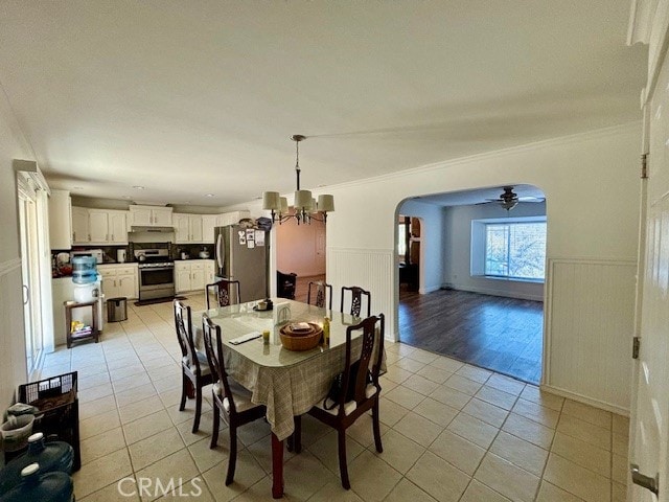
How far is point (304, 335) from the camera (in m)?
1.928
